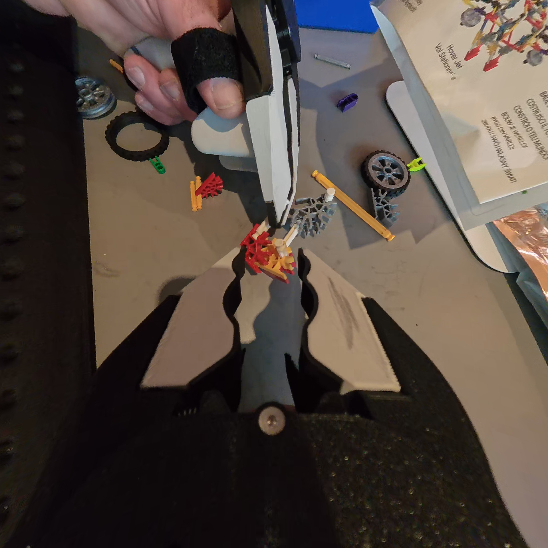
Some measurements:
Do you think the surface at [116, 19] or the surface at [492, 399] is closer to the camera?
The surface at [116, 19]

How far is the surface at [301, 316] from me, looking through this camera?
Approximately 16.3 centimeters

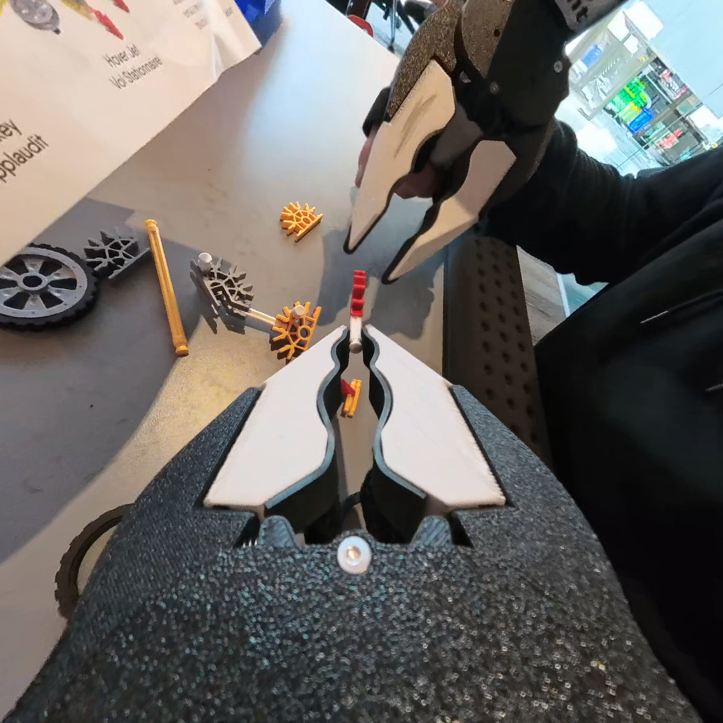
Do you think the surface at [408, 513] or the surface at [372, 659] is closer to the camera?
The surface at [372, 659]

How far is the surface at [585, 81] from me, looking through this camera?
Approximately 324.3 centimeters

